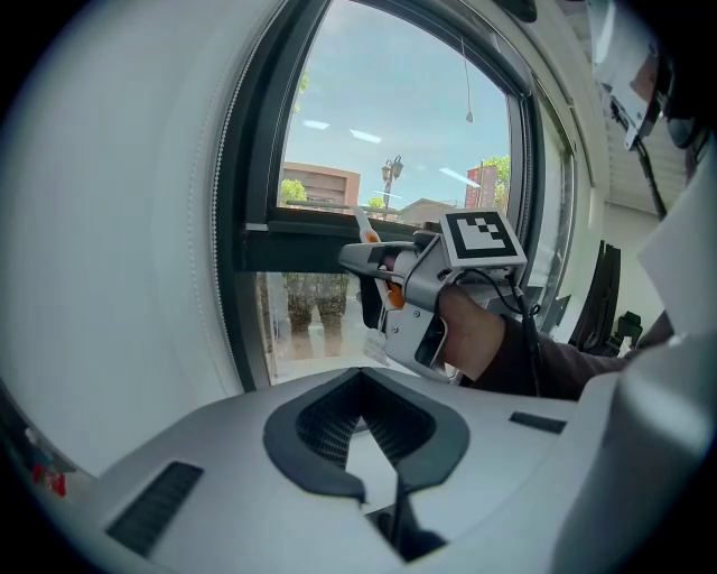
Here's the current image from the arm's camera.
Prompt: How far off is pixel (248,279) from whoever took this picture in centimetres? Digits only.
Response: 26.9

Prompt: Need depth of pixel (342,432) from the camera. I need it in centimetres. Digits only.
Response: 8.2

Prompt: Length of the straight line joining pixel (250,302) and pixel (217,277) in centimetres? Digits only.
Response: 9.6

